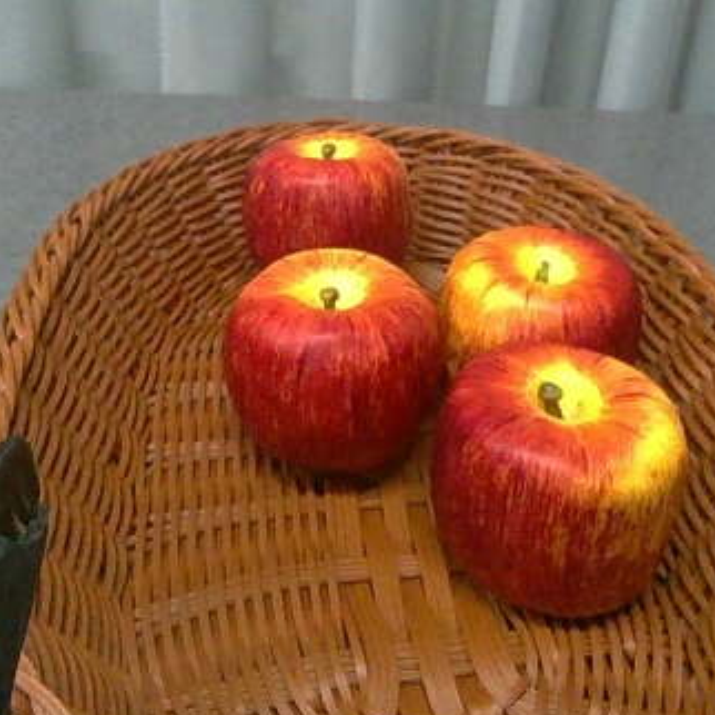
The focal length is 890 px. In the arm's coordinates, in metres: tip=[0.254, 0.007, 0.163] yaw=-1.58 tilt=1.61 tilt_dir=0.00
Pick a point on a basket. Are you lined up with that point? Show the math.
Basket: at (247, 618)
Spot straight below the gripper: below the picture
Gap right in the picture ≈ -0.023 m
Gap up in the picture ≈ 0.089 m
Picture right, in the arm's axes = (cos(yaw), sin(yaw)) = (cos(-1.58), sin(-1.58)) = (-0.009, -1.000)
Picture up, in the arm's axes = (-sin(yaw), cos(yaw)) = (1.000, -0.009)
Move = gap right * picture right + gap up * picture up = -0.023 * (-0.009, -1.000) + 0.089 * (1.000, -0.009) = (0.089, 0.022) m
New position = tip + move = (0.254, 0.007) + (0.089, 0.022) = (0.343, 0.029) m
Length of the move = sqrt(0.089^2 + 0.022^2) = 0.092 m
Lined up (within 0.02 m)? 0.092 >= 0.02, so no
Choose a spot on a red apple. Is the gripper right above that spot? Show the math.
Red apple: at (558, 447)
Spot straight below the gripper: below the picture
Gap right in the picture ≈ 0.055 m
Gap up in the picture ≈ 0.094 m
Picture right, in the arm's axes = (cos(yaw), sin(yaw)) = (cos(-1.58), sin(-1.58)) = (-0.009, -1.000)
Picture up, in the arm's axes = (-sin(yaw), cos(yaw)) = (1.000, -0.009)
Move = gap right * picture right + gap up * picture up = 0.055 * (-0.009, -1.000) + 0.094 * (1.000, -0.009) = (0.094, -0.056) m
New position = tip + move = (0.254, 0.007) + (0.094, -0.056) = (0.348, -0.049) m
Length of the move = sqrt(0.094^2 + (-0.056)^2) = 0.109 m
Lined up (within 0.02 m)? 0.109 >= 0.02, so no
